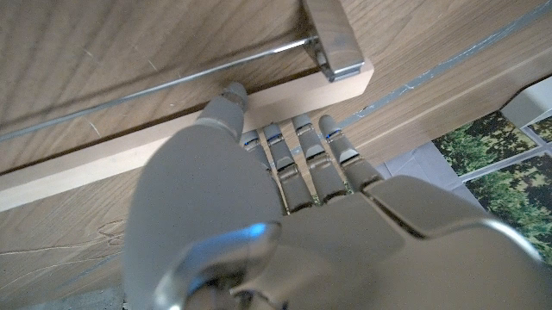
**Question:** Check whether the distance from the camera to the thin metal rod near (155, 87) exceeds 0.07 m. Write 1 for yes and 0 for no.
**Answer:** 1

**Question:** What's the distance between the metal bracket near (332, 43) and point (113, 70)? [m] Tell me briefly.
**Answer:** approx 0.130 m

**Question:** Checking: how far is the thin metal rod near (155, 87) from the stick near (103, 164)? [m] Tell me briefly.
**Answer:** It's about 0.084 m.

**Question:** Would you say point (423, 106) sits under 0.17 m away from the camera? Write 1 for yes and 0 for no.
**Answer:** 0

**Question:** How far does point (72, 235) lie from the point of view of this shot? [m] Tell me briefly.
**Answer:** About 0.278 m.

